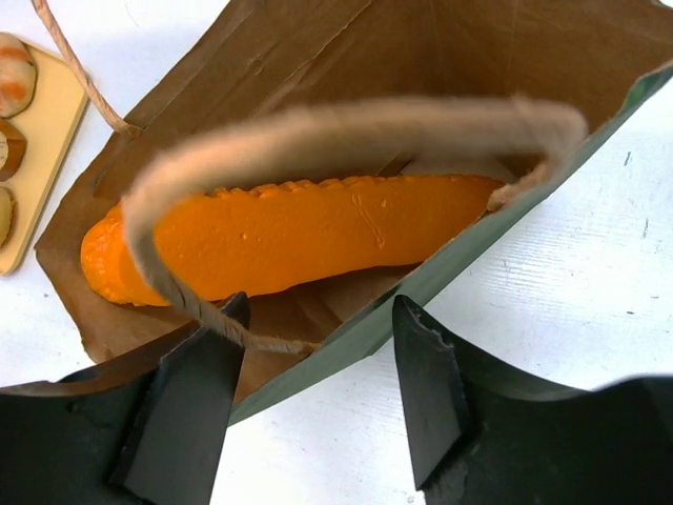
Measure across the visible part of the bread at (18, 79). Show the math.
Real size ≈ 9.8 cm
Edge pixels: (18, 39), (18, 113)
Size in pixels = 113 - 39 = 74 px
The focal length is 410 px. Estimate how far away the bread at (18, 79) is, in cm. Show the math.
Depth = focal length * real size / size in pixels = 410 * 9.8 / 74 = 54.3 cm
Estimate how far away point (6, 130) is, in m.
0.555
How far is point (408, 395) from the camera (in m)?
0.120
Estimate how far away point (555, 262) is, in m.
0.350
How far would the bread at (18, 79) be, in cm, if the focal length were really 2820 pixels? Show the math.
Depth = focal length * real size / size in pixels = 2820 * 9.8 / 74 = 373.5 cm
